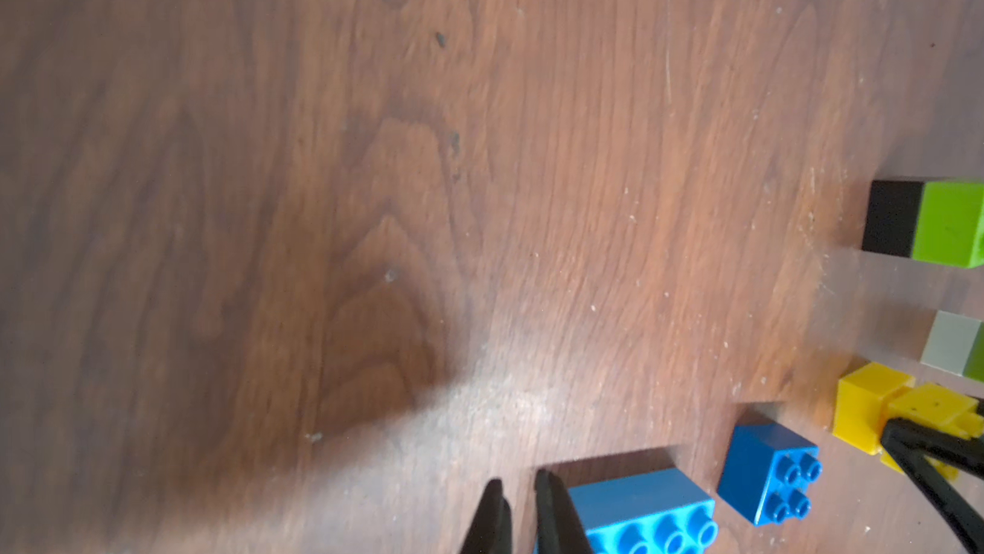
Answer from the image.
Sideways and up-down adjustment to point the claw at the longer blue brick located at 640,527? -> Move 37 mm right and 49 mm down to align with the longer blue brick located at 640,527.
Should the end effector go left or right so it's aligned with the small blue brick located at 769,476? -> Right!
if the hand moves 70 mm straight ahead, does it still fall short of the small blue brick located at 769,476
Answer yes or no. -> No.
How much farther forward along the tool axis is the longer blue brick located at 640,527 than the fingertips? -> About 20 mm, forward only.
